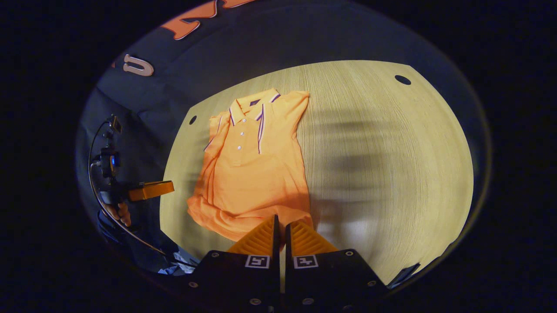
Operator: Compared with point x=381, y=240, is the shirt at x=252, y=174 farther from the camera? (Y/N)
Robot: Y.
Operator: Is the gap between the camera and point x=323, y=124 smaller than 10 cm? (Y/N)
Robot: N.
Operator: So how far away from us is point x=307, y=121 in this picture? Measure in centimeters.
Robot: 27.5 cm.
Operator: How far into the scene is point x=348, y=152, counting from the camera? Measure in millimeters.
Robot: 219 mm.
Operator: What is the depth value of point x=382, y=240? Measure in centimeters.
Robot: 13.9 cm.
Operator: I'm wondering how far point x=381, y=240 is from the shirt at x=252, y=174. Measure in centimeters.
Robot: 28.1 cm.
